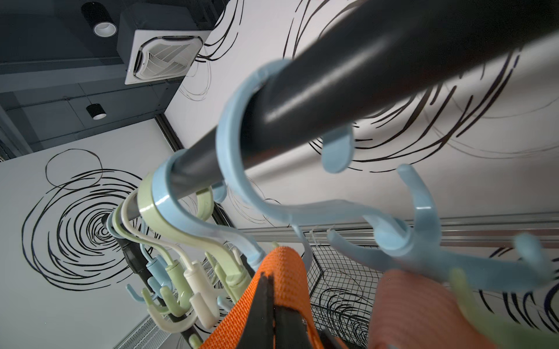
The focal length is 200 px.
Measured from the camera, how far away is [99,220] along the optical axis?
0.58 metres

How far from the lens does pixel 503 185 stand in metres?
0.27

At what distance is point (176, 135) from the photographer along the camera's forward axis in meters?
0.75

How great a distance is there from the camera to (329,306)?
2.196ft

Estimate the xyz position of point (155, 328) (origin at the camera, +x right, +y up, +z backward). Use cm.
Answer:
(-34.4, -42.2, -56.8)

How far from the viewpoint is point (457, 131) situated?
10.88 inches

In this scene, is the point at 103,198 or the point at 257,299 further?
the point at 103,198

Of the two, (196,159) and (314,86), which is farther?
(196,159)

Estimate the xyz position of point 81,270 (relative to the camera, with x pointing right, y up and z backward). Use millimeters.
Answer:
(-532, -250, -540)

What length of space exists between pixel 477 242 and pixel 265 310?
1.323 feet

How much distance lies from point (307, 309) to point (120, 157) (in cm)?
77.8

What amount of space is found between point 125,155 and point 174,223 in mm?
726

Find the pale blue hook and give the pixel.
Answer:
(408,235)

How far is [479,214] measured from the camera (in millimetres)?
304

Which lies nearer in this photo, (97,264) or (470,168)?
(470,168)

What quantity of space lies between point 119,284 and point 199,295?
0.63 metres

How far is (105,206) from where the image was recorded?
23.60 inches

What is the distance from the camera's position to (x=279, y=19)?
34.8 centimetres
